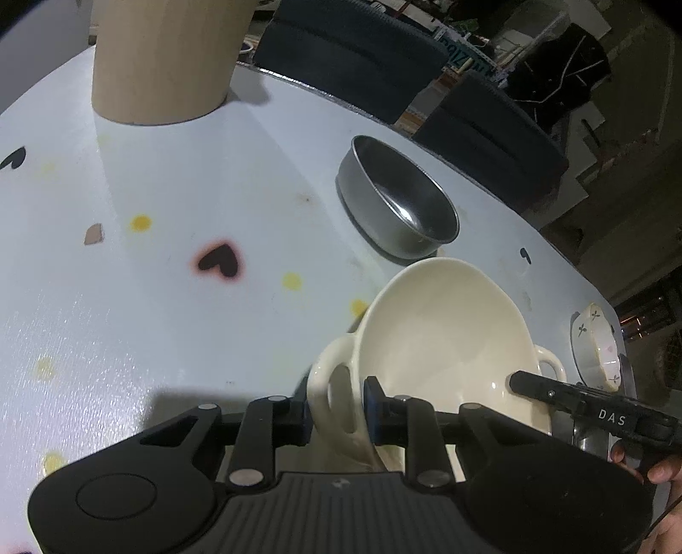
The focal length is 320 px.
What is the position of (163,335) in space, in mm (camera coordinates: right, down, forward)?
(-100, 13, 160)

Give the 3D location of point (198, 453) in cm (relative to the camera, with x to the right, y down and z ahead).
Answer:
(-3.6, 3.6, 6.9)

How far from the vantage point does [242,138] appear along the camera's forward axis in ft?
0.807

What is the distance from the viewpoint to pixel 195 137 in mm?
223

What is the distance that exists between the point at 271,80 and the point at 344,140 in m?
0.130

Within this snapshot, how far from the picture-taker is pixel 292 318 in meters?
0.204

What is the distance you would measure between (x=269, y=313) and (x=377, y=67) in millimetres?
666

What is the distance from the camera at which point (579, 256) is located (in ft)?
7.954

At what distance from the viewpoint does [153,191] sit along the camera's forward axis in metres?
0.188

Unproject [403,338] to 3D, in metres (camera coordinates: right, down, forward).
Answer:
(0.040, 0.017, 0.202)

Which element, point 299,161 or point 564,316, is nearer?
point 299,161

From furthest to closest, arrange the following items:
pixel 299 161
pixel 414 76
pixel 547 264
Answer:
pixel 414 76 > pixel 547 264 > pixel 299 161

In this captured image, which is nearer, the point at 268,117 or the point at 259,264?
the point at 259,264

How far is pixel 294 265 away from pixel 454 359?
0.441 feet

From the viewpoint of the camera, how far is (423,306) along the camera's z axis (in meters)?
0.205

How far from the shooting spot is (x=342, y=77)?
1.927ft

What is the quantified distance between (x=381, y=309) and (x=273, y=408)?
0.092m

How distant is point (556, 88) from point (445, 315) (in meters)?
1.934

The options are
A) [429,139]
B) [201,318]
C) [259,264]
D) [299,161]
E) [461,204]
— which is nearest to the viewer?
[201,318]

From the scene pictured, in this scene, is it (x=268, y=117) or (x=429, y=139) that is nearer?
(x=268, y=117)

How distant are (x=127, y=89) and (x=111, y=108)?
0.027 metres

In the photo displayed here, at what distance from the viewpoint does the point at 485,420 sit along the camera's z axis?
3.36 inches

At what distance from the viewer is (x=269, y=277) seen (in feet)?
0.679
